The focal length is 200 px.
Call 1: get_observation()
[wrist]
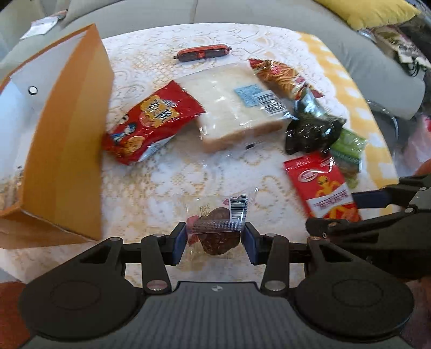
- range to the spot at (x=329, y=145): 20.8 cm
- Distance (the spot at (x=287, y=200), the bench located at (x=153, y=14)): 65.4 cm
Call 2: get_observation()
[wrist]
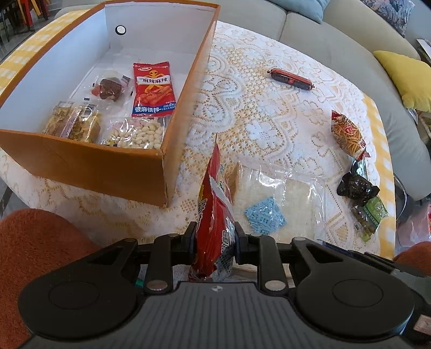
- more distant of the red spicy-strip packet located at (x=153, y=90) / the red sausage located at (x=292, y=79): The red sausage
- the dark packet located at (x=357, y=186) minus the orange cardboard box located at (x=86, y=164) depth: 11.7 cm
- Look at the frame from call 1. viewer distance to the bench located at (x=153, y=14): 44.6 cm
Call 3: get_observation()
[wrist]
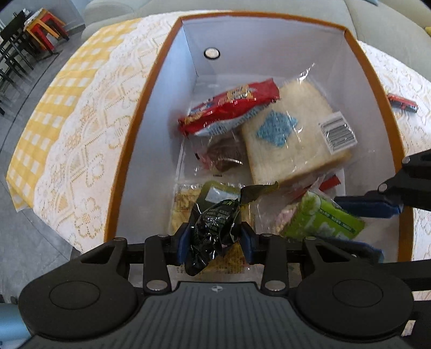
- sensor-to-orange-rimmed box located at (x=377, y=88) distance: 12.8 cm
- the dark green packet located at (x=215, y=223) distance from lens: 13.5 cm
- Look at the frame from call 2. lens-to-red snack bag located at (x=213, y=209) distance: 10.3 cm
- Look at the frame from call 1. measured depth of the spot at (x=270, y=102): 22.3 cm
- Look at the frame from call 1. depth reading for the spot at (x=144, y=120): 21.2 cm
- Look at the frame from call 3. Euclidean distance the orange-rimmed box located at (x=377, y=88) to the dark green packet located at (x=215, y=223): 18.9 cm
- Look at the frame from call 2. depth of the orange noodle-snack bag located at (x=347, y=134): 26.6 cm
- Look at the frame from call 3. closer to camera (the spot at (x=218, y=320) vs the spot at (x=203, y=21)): The spot at (x=218, y=320)
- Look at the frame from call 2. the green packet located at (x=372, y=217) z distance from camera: 24.0 cm
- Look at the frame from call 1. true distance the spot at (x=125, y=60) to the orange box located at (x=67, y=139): 26.9 cm
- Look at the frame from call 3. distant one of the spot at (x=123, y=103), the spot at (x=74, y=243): The spot at (x=123, y=103)
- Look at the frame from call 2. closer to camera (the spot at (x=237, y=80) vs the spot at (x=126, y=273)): The spot at (x=126, y=273)
